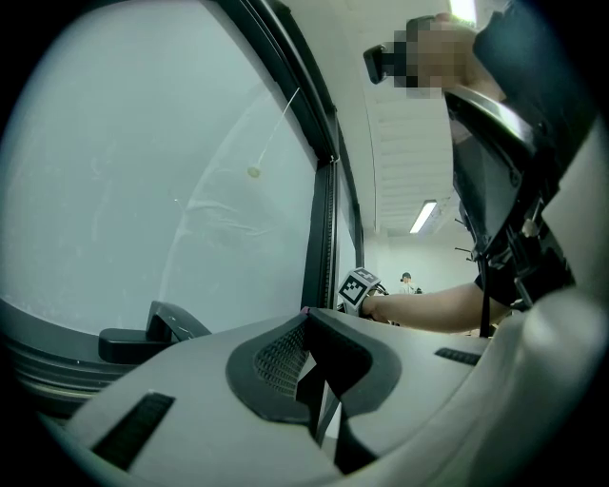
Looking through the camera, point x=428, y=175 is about 1.71 m away.
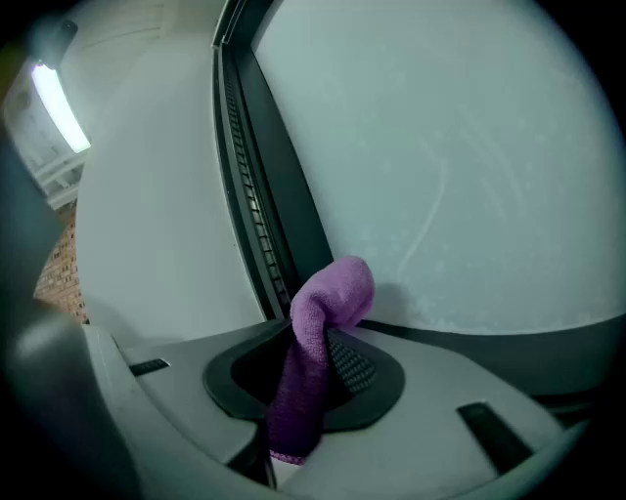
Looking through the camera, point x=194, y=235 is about 0.20 m away.
